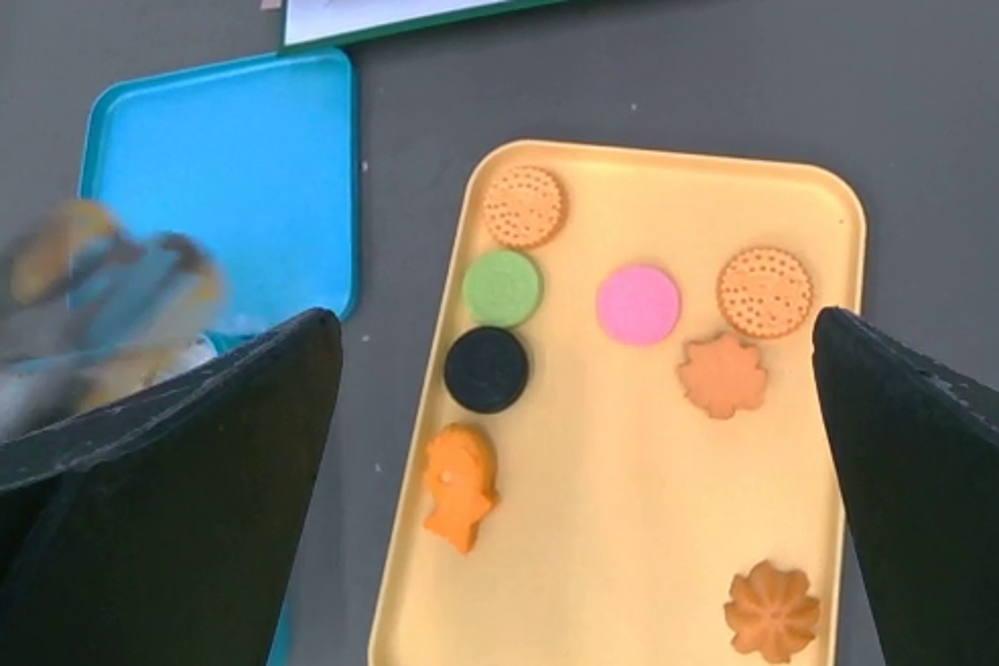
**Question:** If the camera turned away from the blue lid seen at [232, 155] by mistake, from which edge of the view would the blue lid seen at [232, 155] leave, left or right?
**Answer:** Left.

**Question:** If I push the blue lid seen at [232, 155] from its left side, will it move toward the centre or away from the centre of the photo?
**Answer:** Toward the centre.

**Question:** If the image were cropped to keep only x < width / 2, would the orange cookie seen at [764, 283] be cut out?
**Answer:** Yes.

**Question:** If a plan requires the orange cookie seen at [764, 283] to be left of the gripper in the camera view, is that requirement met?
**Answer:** No.

